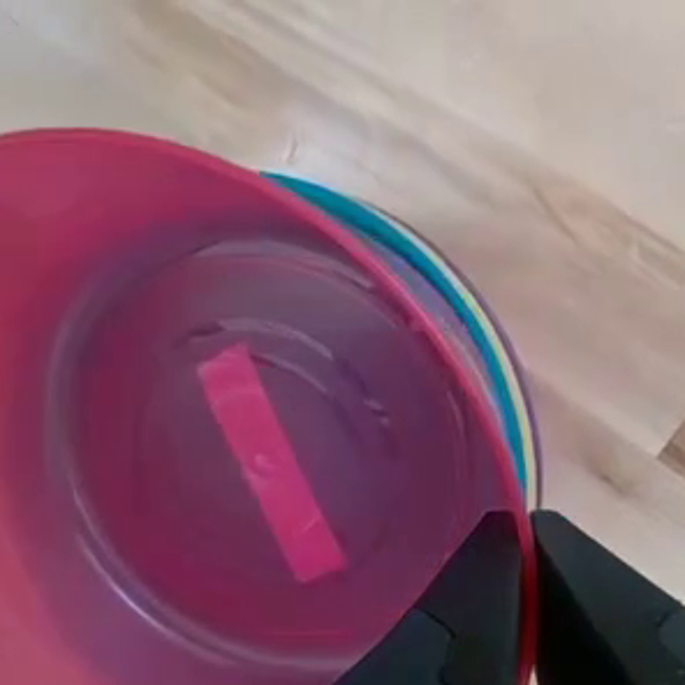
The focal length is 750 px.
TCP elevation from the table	3in
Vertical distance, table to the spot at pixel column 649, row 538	0in
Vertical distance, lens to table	7in
